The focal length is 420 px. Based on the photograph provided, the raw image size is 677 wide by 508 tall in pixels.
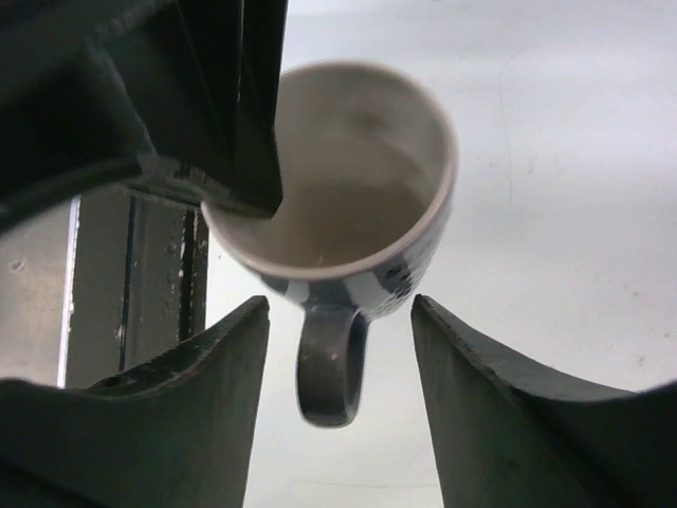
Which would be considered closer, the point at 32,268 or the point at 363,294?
the point at 363,294

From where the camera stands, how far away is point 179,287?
1.402 ft

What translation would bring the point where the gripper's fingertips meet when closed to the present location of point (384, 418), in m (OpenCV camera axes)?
(0.041, 0.141, 0.253)

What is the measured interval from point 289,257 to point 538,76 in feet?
1.28

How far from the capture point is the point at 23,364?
0.43m

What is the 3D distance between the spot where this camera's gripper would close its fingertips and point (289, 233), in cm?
3.2

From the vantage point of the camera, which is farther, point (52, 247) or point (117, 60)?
point (52, 247)

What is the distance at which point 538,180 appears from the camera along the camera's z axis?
41.0 cm

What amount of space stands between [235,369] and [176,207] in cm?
37.1

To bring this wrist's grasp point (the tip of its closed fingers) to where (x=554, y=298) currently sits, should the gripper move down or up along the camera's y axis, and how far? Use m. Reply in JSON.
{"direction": "down", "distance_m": 0.024}

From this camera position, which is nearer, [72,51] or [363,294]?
[72,51]

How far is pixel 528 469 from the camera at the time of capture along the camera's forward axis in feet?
0.20

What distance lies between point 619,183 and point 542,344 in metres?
0.18

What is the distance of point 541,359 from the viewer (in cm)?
39.7

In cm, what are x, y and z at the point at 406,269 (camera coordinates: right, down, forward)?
(1.8, 0.4, 12.0)

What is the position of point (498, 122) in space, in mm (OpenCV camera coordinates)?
(158, -136, 418)

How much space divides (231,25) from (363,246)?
96 millimetres

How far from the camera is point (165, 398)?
6.6cm

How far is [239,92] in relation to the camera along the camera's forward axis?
0.347 feet

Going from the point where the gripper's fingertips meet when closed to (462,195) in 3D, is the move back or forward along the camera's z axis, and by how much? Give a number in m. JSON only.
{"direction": "forward", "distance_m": 0.265}

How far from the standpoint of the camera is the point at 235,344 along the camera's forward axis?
103 mm

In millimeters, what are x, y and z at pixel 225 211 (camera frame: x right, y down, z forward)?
(-34, -13, 119)

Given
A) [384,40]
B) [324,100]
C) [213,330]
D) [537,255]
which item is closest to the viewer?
[213,330]

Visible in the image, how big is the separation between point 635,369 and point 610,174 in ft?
0.63

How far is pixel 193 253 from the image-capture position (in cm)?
43.3

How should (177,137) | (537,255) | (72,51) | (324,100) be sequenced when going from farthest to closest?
1. (537,255)
2. (324,100)
3. (177,137)
4. (72,51)

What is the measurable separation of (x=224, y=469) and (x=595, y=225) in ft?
1.38
